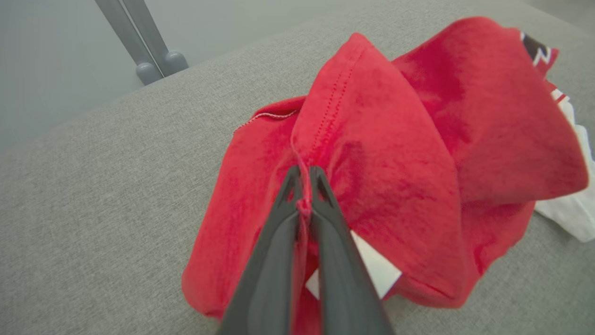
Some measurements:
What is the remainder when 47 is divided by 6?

The remainder is 5.

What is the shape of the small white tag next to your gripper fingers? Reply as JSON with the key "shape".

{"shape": "rectangular"}

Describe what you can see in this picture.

A crumpled piece of red fabric, with a white tag and some white material beside it, lies on a grey surface while gripper fingers reach in from the bottom edge.

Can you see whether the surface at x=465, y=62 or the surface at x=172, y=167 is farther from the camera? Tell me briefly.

The surface at x=172, y=167, I'd say.

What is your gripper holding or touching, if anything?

Its fingers are pinching a fold of the red fabric.

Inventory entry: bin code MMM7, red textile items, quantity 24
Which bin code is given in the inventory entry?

MMM7

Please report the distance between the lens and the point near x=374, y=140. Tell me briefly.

That's 9.5 centimetres.

